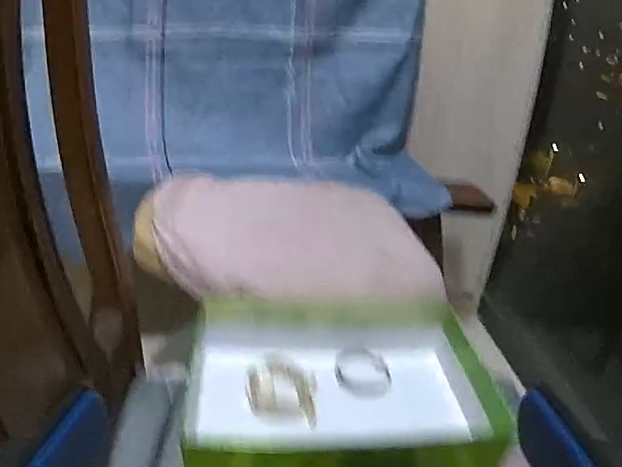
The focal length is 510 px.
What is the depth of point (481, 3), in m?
1.10
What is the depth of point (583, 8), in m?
1.04
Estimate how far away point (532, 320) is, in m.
1.26
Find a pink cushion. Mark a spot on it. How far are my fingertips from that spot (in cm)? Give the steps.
Where the fingertips would meet: at (307, 376), depth ≈ 13.1 cm
Pink cushion: at (228, 237), depth ≈ 64.0 cm
Forward = object depth − fingertip depth = 64.0 − 13.1 = 50.9 cm
Right of the fingertips ≈ -10.1 cm
Down from the fingertips ≈ -4.2 cm
Straight-line distance = √(forward² + right² + down²) = √(50.9² + (-10.1)² + (-4.2)²) = 52.1 cm
